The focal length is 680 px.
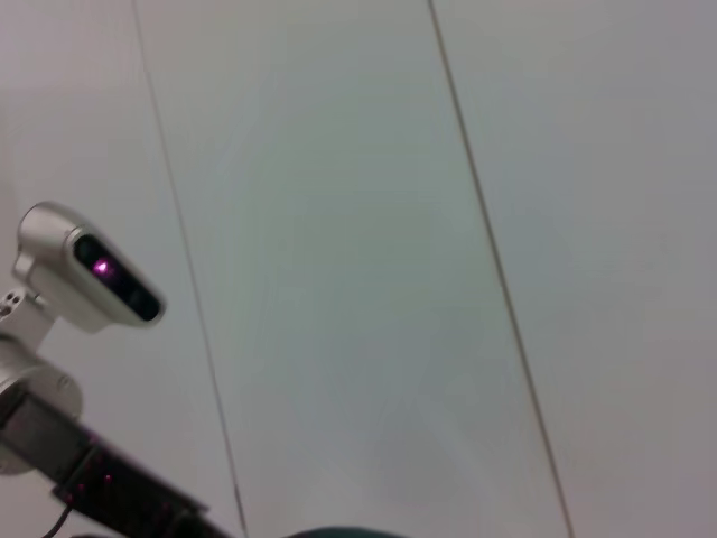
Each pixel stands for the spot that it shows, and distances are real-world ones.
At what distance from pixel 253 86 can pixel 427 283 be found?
0.267m

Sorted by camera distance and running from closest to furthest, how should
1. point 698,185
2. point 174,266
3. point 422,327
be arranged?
point 698,185, point 422,327, point 174,266

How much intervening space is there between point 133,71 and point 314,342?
39.9cm

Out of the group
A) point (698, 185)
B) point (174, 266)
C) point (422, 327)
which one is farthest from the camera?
point (174, 266)

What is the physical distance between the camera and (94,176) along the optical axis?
85.2cm

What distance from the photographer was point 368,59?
1.842ft

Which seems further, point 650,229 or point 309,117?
point 309,117

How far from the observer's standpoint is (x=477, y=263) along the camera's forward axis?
511 millimetres

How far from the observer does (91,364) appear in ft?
2.895

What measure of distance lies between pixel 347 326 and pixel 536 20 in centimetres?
28.7

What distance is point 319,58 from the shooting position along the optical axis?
594 millimetres

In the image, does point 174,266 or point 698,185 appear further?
point 174,266

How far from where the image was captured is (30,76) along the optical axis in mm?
938

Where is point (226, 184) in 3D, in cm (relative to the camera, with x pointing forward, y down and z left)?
(68.9, -8.8, 14.1)

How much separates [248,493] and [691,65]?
21.76 inches

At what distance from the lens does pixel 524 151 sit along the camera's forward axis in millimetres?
483

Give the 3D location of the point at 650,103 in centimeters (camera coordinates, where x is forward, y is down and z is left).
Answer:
(42.6, -10.4, -17.7)

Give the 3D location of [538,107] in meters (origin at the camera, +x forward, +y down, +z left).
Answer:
(0.475, -0.115, -0.120)

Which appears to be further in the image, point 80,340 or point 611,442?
point 80,340

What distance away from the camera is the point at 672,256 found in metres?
0.422

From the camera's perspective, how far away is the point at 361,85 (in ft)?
1.863

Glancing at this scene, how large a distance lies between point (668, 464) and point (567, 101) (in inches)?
9.64

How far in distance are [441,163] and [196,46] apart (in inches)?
12.93
